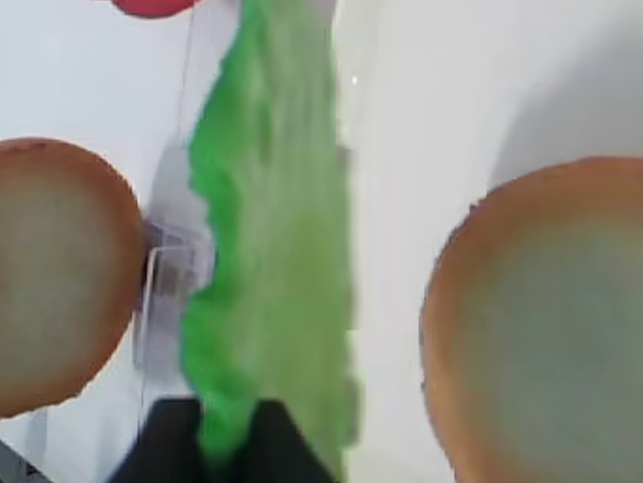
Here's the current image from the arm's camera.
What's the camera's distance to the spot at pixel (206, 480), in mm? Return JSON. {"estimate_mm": 102}
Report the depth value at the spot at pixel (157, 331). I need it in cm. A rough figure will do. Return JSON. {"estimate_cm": 33}
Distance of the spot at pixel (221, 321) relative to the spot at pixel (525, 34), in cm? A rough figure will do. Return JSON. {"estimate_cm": 16}
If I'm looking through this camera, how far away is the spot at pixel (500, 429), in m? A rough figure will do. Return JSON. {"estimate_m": 0.22}
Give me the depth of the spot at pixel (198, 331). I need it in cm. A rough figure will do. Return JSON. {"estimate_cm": 11}
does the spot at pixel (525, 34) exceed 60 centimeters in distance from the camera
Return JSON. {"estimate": false}
